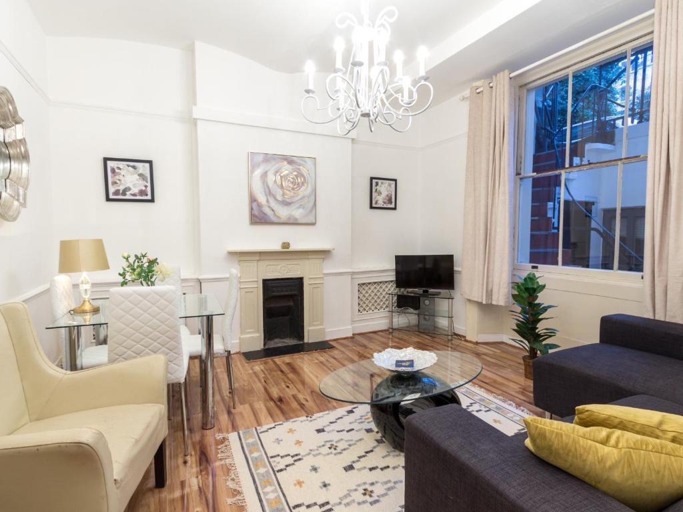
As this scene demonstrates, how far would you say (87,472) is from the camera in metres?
1.19

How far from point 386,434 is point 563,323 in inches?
93.8

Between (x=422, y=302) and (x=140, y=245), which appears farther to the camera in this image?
(x=422, y=302)

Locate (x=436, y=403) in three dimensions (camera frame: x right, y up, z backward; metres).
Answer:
(0.55, -0.86, -2.14)

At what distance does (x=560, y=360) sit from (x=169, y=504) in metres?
2.29

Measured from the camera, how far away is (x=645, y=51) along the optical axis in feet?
9.75

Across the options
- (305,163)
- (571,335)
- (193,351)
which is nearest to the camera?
(193,351)

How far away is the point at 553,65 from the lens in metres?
3.58

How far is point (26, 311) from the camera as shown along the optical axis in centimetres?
174

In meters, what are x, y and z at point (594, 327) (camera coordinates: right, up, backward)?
(2.26, -0.64, -3.29)

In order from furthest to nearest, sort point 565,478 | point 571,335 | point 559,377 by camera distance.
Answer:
point 571,335
point 559,377
point 565,478

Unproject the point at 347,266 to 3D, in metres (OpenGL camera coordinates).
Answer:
(0.08, -0.13, -4.60)

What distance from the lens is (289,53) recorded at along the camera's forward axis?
3.82 metres

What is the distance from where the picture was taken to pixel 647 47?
2945 mm

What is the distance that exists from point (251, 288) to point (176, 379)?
1866 mm

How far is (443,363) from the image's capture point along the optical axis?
246cm

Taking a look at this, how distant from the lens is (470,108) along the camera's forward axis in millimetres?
4160

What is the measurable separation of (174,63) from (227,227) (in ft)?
5.81

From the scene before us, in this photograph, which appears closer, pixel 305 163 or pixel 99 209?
pixel 99 209

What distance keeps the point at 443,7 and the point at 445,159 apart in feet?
6.28

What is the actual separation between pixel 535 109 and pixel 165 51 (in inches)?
155

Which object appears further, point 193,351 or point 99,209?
point 99,209

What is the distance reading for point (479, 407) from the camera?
2.65m
